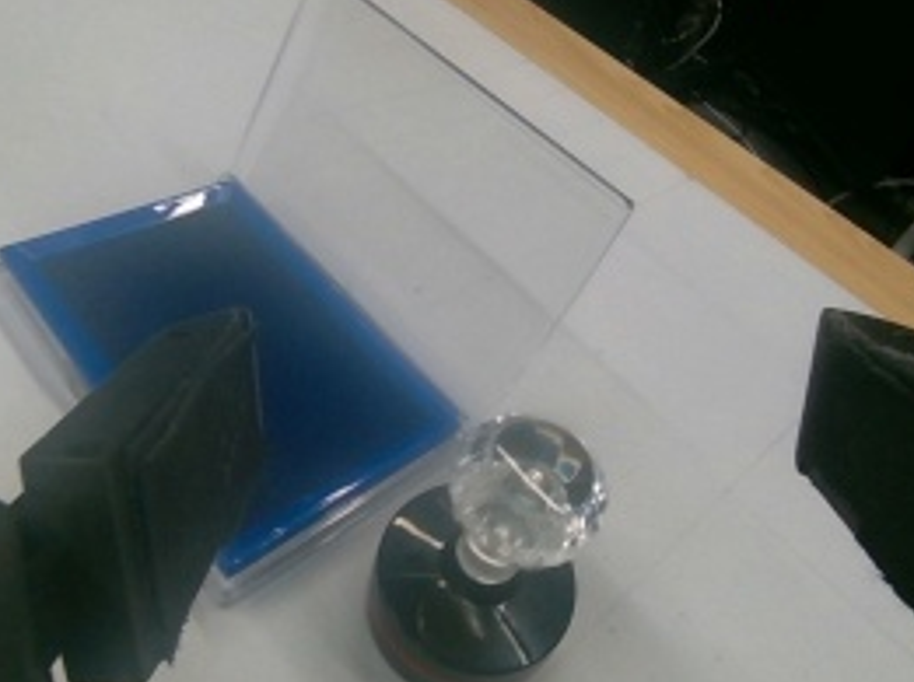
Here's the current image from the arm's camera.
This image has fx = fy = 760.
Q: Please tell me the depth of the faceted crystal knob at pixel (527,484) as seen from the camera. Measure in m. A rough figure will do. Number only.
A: 0.16
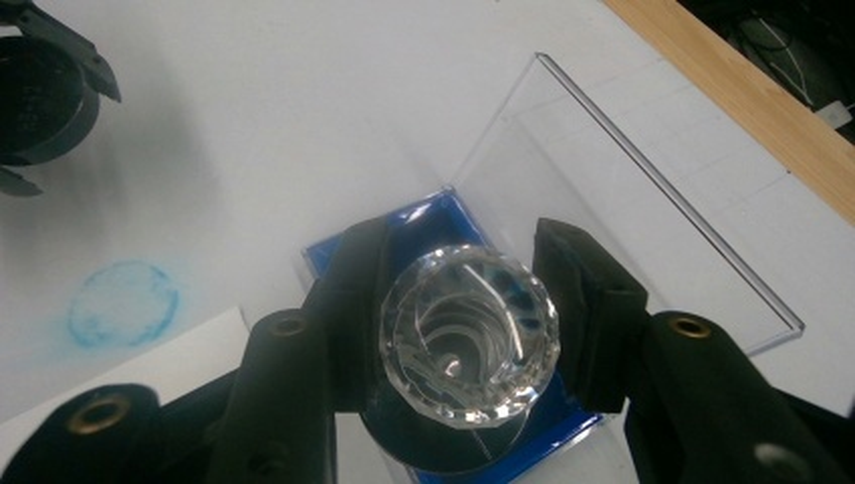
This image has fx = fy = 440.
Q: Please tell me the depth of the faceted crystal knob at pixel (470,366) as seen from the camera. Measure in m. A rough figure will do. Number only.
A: 0.08
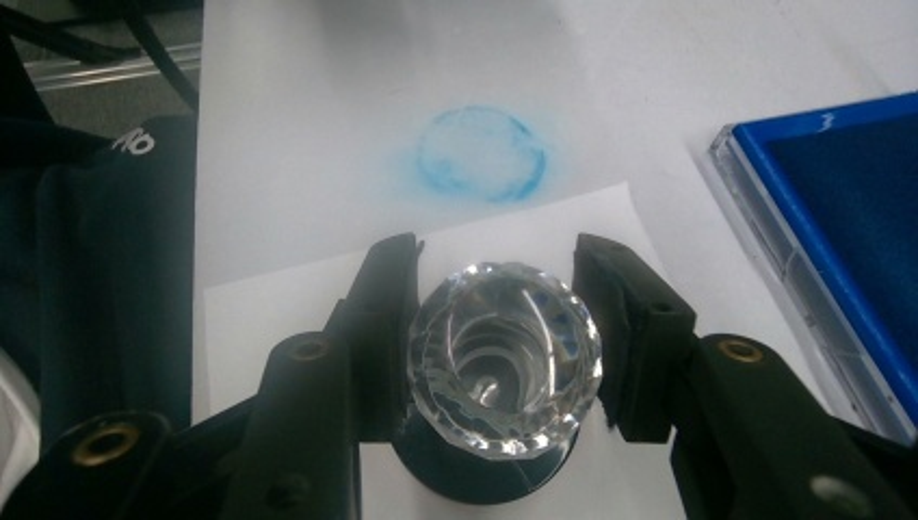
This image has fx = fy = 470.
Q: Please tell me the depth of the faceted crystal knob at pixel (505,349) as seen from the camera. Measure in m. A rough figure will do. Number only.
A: 0.08
